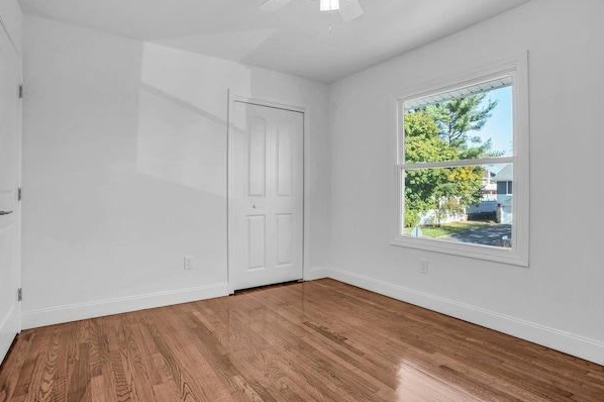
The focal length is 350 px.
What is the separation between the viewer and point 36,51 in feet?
9.06

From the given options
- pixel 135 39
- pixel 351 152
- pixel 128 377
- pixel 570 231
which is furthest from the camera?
pixel 351 152

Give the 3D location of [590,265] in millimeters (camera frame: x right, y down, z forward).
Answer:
(1866, 415, 2335)

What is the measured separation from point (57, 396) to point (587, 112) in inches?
141

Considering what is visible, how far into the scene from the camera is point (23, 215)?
8.92ft

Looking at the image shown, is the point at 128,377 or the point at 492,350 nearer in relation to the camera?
the point at 128,377

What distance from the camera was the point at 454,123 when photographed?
3.22 metres

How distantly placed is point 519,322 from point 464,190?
1.12m

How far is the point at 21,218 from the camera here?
2708mm

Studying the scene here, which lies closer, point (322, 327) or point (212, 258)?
point (322, 327)

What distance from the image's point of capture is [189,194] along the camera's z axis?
3.48 meters

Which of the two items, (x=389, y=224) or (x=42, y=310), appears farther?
(x=389, y=224)

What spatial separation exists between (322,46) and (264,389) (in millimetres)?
2900

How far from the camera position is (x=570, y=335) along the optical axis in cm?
241

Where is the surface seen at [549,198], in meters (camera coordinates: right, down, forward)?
(1.75, -0.02, 2.53)

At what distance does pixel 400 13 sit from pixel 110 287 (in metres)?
3.30

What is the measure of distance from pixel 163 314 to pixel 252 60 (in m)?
2.64

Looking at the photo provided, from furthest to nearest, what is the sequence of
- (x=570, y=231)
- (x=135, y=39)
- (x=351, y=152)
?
(x=351, y=152) → (x=135, y=39) → (x=570, y=231)

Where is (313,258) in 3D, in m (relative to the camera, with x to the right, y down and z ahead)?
(0.14, 0.71, 4.42)

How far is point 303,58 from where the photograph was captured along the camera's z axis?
144 inches

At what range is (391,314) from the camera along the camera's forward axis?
3.15 metres

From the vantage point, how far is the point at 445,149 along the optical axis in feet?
10.7

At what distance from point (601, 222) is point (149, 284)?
352 centimetres
